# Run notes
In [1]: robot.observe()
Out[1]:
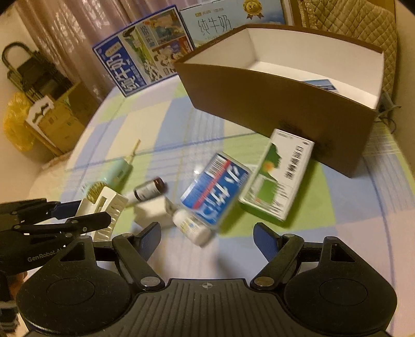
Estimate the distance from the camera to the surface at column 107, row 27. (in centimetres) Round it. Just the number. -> 102
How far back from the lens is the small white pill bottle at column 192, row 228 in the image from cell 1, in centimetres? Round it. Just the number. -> 22
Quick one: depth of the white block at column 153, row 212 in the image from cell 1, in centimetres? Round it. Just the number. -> 24
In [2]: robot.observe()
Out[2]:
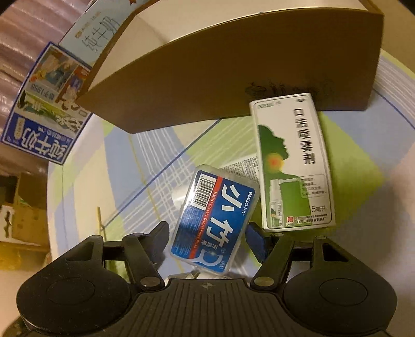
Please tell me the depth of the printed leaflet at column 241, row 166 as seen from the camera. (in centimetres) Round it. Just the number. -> 18
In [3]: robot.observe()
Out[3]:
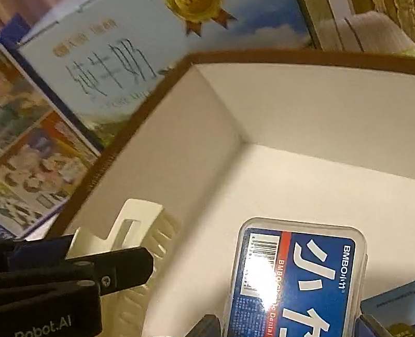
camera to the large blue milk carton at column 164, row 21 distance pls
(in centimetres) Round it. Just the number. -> 30
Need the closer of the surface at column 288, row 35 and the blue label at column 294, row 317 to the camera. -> blue label at column 294, row 317
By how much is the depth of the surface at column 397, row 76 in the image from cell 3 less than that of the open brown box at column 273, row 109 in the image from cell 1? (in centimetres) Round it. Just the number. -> 3
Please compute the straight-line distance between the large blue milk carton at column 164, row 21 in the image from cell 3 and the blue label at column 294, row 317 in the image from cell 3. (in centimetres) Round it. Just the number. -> 25
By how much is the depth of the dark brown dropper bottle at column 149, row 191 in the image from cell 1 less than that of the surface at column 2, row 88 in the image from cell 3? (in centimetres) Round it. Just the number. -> 8
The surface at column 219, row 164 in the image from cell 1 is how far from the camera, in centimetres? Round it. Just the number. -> 23
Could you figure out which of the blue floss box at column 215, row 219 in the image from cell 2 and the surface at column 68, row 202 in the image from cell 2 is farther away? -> surface at column 68, row 202 in the image from cell 2
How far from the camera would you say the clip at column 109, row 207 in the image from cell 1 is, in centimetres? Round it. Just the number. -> 20
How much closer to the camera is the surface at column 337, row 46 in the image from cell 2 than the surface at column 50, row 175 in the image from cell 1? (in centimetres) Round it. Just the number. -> 102
